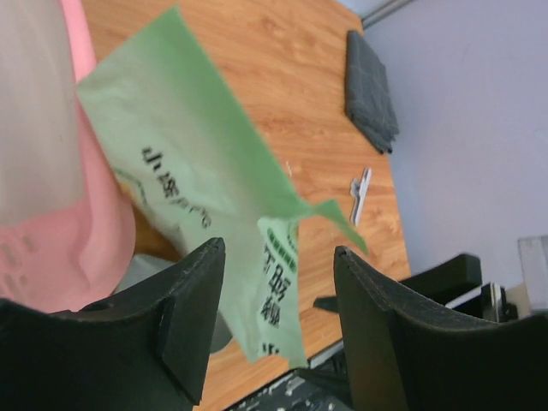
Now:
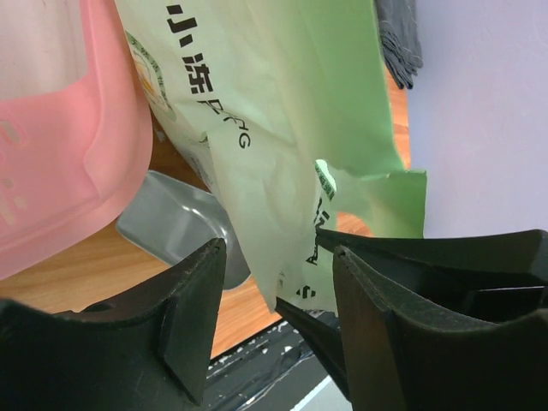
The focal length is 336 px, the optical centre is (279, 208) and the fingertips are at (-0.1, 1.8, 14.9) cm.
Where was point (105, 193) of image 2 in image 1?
[95, 281]
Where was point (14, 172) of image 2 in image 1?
[29, 272]
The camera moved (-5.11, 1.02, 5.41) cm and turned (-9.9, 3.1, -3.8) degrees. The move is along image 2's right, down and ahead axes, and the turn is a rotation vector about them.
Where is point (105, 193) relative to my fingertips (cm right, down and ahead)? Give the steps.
Match in image 1: (95, 281)
Lens distortion: small
Corrected for the turn = (95, 281) rotated by (9.9, -3.1, 3.8) degrees = (72, 210)
Parallax in x = 72 - 105 = -33 px
Pixels from centre = 72 - 279 = -207 px
Depth = (focal length * move right - pixels from centre * move ahead) / parallax = (336 * (-5.11) - (-207) * 5.41) / (-33) = (-1716.96 - (-1119.87)) / (-33) = -597.09 / (-33) = 18.1 cm
Right of the camera = (x - centre x) * depth / focal length = (105 - 279) * 18.1 / 336 = -9.4 cm
Down from the camera = (y - centre y) * depth / focal length = (193 - 208) * 18.1 / 336 = -0.8 cm
Offset = (right, down, depth) - fingertips = (-9.4, -0.8, 18.1) - (-0.1, 1.8, 14.9) = (-9.3, -2.6, 3.2) cm
Between the fingers? no
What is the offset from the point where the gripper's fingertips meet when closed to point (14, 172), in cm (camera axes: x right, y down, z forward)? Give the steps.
Match in image 1: (29, 272)
Lens distortion: small, but the shift is too small to rely on once the turn is undone
Estimated depth ≈ 14.8 cm
Right of the camera ≈ -11.9 cm
Down from the camera ≈ -1.6 cm
Offset = (right, down, depth) - fingertips = (-11.9, -1.6, 14.8) - (-0.1, 1.8, 14.9) = (-11.8, -3.4, -0.1) cm
Between the fingers? no
